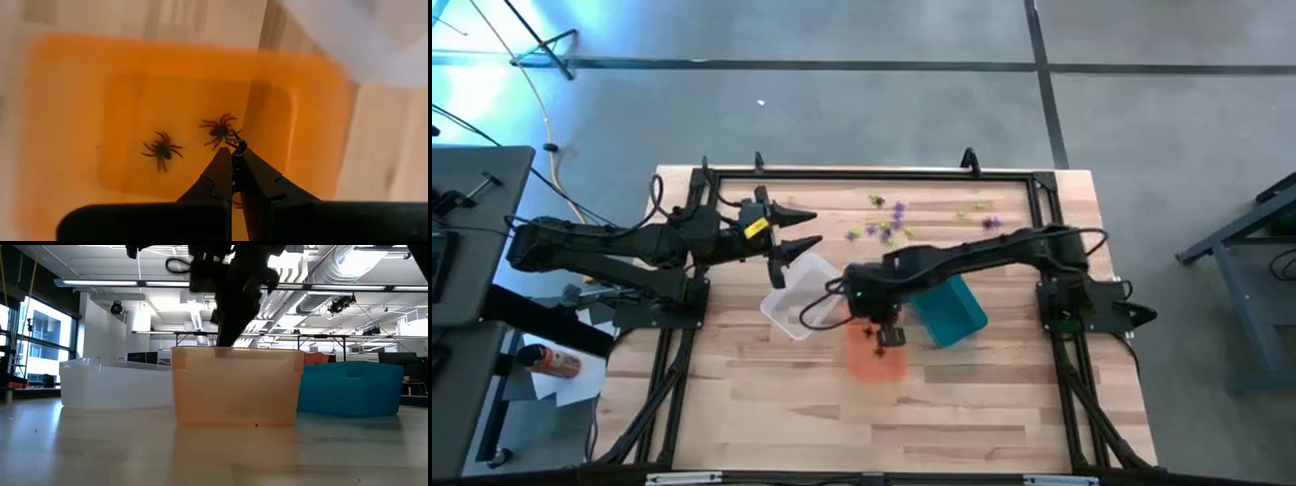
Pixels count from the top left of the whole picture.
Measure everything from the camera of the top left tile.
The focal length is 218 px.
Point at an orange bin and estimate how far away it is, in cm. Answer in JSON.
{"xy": [67, 106], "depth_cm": 19.1}
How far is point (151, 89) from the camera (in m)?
0.185
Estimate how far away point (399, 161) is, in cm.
17.6
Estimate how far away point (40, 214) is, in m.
0.197
